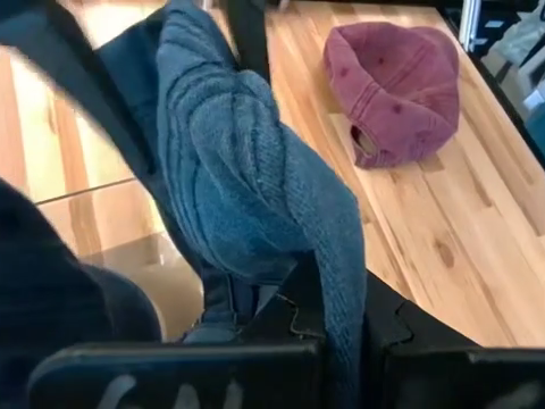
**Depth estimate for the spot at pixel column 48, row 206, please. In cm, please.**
It's about 31.7 centimetres away.

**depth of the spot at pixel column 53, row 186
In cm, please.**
About 32.5 centimetres from the camera.

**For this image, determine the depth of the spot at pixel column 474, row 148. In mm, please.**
Close to 489 millimetres.

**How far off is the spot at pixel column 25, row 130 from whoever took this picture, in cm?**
Depth: 34.2 centimetres.

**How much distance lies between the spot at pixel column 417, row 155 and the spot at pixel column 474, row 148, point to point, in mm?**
I get 127 millimetres.

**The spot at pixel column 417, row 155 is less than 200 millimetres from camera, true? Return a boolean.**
false

